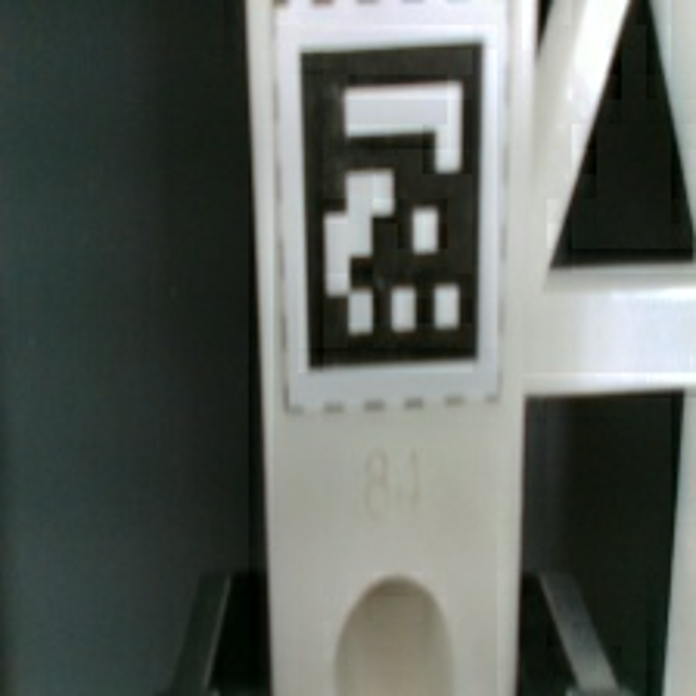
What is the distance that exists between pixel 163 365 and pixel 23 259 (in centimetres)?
2.5

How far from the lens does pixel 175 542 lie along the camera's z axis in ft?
0.298

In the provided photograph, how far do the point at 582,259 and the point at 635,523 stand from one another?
0.030m

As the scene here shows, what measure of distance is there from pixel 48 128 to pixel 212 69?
0.092 feet

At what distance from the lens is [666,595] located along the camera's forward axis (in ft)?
0.305

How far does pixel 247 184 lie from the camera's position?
0.083m

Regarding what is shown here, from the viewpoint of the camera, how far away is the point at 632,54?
0.081m

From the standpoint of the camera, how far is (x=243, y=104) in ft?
0.268

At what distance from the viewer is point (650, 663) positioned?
94 millimetres

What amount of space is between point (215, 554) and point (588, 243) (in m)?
0.073

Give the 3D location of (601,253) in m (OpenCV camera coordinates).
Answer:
(0.043, -0.009, 0.085)

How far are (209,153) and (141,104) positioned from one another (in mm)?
12

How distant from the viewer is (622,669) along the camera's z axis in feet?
0.310

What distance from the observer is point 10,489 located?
0.089 meters

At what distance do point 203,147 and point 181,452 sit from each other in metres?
0.031

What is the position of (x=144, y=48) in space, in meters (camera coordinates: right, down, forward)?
(-0.034, -0.027, 0.081)

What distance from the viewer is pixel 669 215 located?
0.277 feet

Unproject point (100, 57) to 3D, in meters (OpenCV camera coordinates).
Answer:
(-0.041, -0.026, 0.081)
